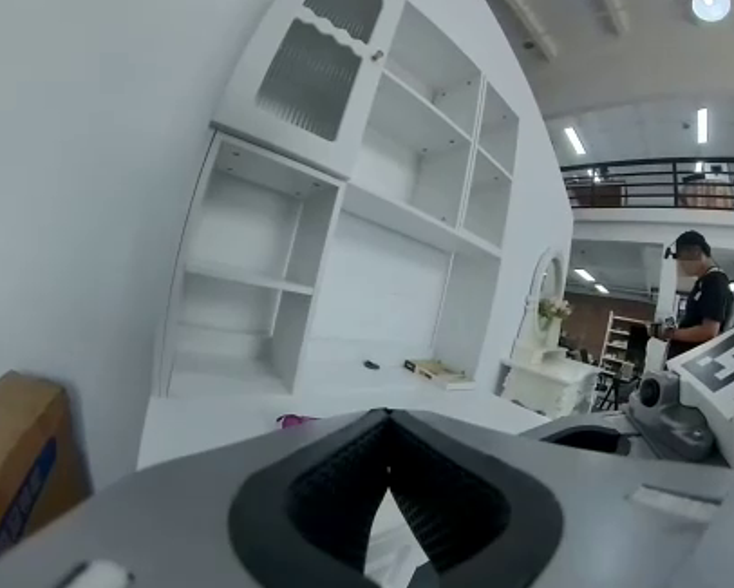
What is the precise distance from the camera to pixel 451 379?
0.913 meters

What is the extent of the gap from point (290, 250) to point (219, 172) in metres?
0.280

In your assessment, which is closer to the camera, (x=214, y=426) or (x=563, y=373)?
(x=214, y=426)

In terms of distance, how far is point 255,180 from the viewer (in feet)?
2.081

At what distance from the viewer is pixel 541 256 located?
169.2 cm

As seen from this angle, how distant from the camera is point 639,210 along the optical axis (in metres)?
2.436

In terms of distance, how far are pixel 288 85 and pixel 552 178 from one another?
2016mm

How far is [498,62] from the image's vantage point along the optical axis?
45.23 inches

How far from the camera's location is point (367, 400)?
2.179 ft

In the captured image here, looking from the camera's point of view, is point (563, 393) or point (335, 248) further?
point (563, 393)

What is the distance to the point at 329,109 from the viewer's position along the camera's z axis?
497mm

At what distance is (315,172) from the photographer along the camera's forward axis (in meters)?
0.522

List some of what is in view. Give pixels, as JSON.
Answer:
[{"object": "mezzanine railing", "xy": [680, 170]}]

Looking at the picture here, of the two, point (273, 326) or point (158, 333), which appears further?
point (273, 326)

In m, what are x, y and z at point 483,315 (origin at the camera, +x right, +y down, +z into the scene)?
(0.441, 0.086, 0.979)

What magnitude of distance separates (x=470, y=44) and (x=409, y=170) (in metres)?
0.893

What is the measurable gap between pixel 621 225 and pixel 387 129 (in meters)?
3.803

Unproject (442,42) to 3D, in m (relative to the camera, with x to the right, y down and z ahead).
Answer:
(0.234, -0.826, 0.670)
